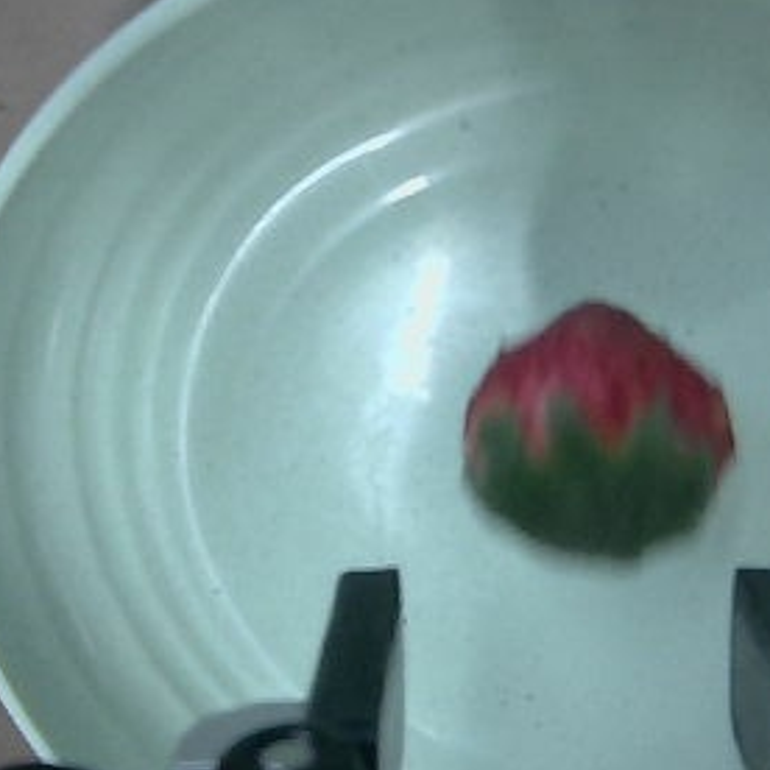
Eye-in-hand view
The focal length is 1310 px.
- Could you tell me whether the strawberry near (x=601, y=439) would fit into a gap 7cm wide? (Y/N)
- Y
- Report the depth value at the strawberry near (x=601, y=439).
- 171mm or so.
